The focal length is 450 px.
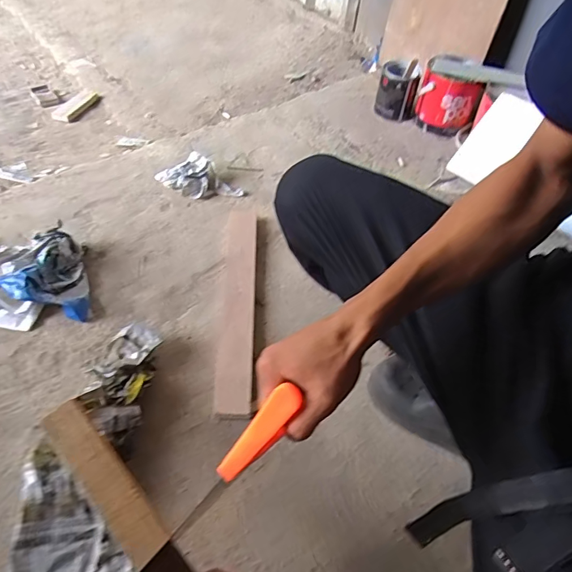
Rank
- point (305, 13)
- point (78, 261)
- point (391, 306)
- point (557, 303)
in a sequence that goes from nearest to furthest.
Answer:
point (391, 306) < point (557, 303) < point (78, 261) < point (305, 13)

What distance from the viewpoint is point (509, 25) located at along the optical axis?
4.024 feet

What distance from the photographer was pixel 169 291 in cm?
84.6

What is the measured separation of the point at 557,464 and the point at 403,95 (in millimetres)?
1117

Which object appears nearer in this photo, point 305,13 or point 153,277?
point 153,277

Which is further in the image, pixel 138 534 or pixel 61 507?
pixel 61 507

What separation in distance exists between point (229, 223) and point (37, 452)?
56.2 cm

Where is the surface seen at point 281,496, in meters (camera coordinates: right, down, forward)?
(-0.007, 0.296, 0.627)

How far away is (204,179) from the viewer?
1.02 meters

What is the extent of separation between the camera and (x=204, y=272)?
879 mm

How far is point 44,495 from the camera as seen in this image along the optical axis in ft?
1.84

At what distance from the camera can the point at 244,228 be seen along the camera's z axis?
0.96 meters

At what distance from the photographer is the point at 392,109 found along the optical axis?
126.8 centimetres

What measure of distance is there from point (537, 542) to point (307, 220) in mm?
400

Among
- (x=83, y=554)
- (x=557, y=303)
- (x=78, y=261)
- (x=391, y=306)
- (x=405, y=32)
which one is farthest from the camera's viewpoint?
(x=405, y=32)

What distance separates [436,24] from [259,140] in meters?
0.65

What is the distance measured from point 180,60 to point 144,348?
1253 millimetres

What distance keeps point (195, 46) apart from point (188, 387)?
1.45 m

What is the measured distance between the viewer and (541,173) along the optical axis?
15.37 inches

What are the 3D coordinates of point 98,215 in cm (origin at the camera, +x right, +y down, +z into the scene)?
(-40.7, -15.3, 96.9)

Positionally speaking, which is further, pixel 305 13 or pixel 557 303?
pixel 305 13

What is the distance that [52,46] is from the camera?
1.54 m

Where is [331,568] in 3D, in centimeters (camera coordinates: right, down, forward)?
(5.8, 35.9, 56.8)
